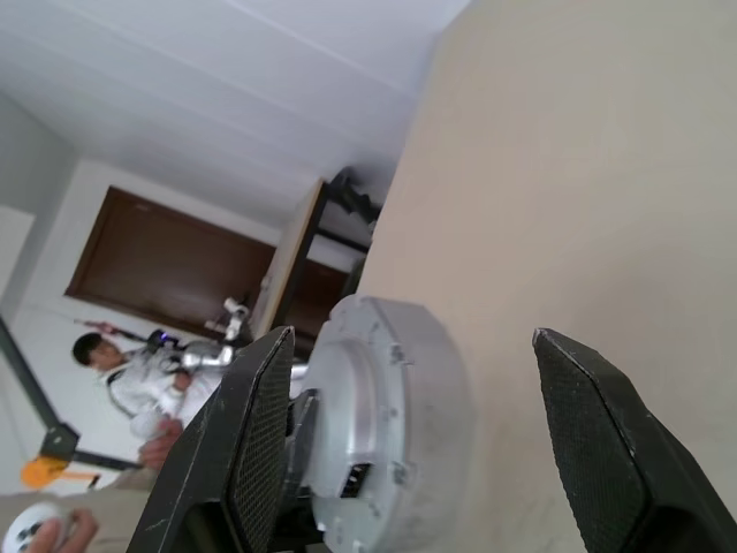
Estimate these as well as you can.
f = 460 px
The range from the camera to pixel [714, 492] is 0.064 meters.
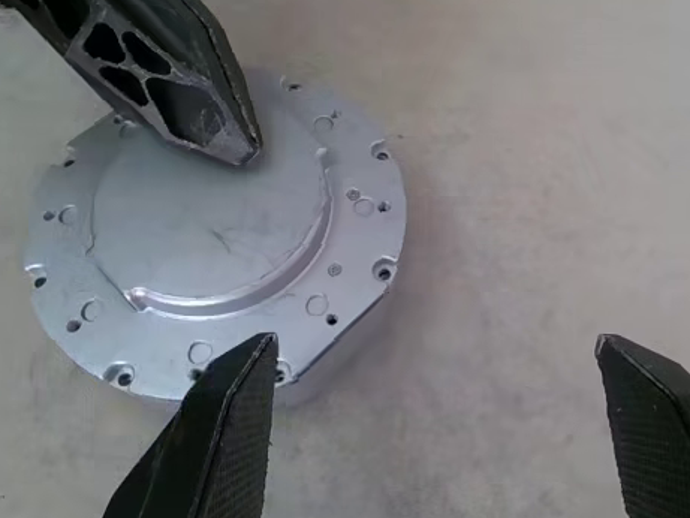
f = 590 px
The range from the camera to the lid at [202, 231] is 0.138 meters.
